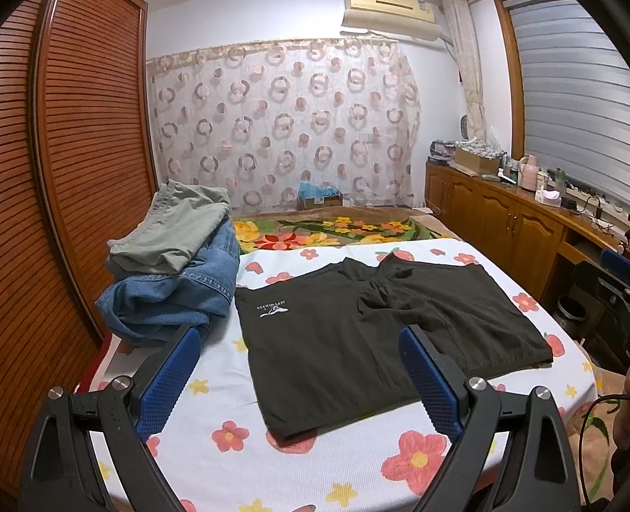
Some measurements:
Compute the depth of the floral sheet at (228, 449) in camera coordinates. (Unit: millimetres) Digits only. 181
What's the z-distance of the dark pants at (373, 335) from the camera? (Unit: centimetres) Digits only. 30.9
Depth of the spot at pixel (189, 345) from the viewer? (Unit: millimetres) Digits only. 96
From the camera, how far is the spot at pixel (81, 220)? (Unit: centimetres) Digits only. 58.0
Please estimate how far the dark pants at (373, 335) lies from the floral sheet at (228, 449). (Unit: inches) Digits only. 8.2
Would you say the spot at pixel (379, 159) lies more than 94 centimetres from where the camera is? Yes
